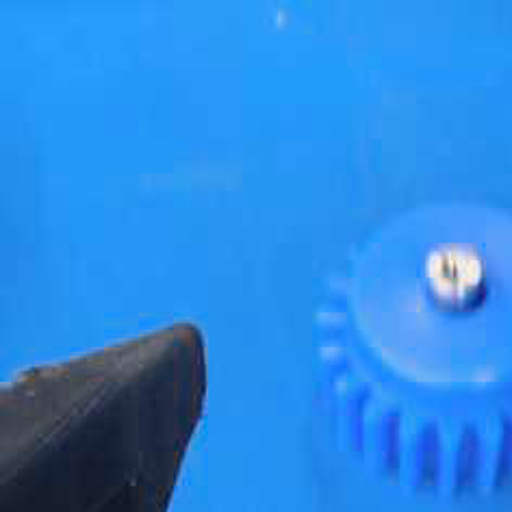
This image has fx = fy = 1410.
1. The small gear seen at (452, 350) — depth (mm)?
305 mm
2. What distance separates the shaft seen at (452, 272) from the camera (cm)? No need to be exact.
31 cm
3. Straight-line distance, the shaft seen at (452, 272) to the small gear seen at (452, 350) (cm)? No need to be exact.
2 cm
